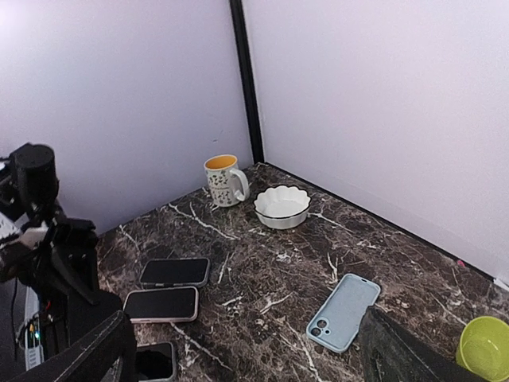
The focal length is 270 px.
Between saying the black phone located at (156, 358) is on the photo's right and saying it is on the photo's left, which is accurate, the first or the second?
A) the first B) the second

B

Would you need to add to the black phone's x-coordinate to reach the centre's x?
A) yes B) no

A

